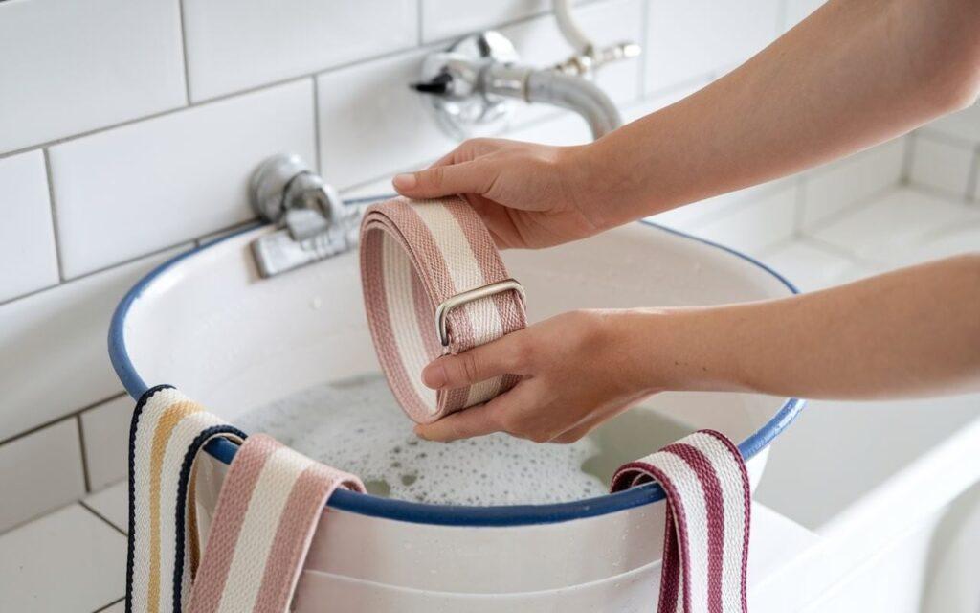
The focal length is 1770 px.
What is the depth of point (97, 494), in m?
1.19
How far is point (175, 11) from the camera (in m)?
1.11
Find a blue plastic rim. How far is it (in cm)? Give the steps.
Pixel: (437, 510)
Edge pixels: (123, 382), (766, 446)
Span in pixels = √((766 − 123)² + (446 − 382)²) = 646 px
Physical span ≈ 32.0 cm
Depth = focal length × physical span ÷ span in pixels = 1770 × 32.0 ÷ 646 = 87.7 cm
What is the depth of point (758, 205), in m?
1.64
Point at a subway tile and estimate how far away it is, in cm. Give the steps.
Pixel: (171, 173)
Edge pixels: (57, 229), (311, 107)
Span in pixels = √((311 − 57)² + (229 − 107)²) = 282 px
Physical span ≈ 18.2 cm
Depth = focal length × physical span ÷ span in pixels = 1770 × 18.2 ÷ 282 = 114.2 cm
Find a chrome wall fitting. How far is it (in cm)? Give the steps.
Pixel: (299, 215)
Edge pixels: (269, 158), (321, 259)
Span in pixels = √((321 − 269)² + (259 − 158)²) = 114 px
Physical span ≈ 7.6 cm
Depth = focal length × physical span ÷ span in pixels = 1770 × 7.6 ÷ 114 = 118.0 cm
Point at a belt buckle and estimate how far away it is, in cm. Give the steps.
Pixel: (470, 298)
Edge pixels: (435, 323), (517, 280)
Span in pixels = √((517 − 435)² + (323 − 280)²) = 93 px
Physical span ≈ 4.9 cm
Depth = focal length × physical span ÷ span in pixels = 1770 × 4.9 ÷ 93 = 93.3 cm
